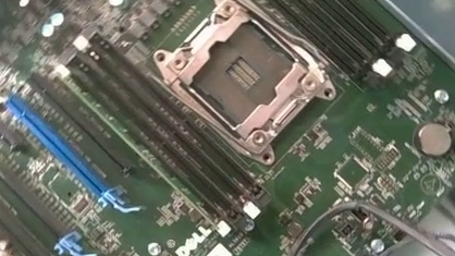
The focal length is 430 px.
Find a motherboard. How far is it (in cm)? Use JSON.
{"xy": [195, 86], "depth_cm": 27.5}
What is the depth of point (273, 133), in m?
0.269
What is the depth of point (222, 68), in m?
0.274
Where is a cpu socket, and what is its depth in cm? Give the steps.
Location: (246, 73)
Endpoints: (198, 27), (293, 117)
Size in pixels = sqrt((293 - 198)^2 + (117 - 27)^2) = 131 px
True size: about 8.4 cm
Depth = focal length * true size / size in pixels = 430 * 8.4 / 131 = 27.6 cm
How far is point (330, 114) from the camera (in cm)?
27.1
